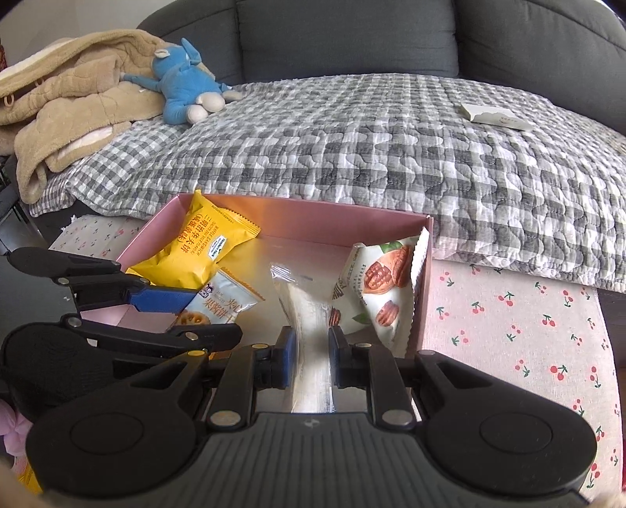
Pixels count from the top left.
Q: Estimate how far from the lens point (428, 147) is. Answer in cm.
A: It's roughly 23.8 centimetres from the lens.
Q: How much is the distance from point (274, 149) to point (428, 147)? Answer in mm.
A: Somewhere around 159 millimetres.
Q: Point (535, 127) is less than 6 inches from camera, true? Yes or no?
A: no
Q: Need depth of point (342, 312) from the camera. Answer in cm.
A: It's about 18.0 centimetres away.
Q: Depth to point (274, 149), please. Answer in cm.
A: Approximately 29.4 centimetres.
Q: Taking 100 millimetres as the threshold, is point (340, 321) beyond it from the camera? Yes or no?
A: yes
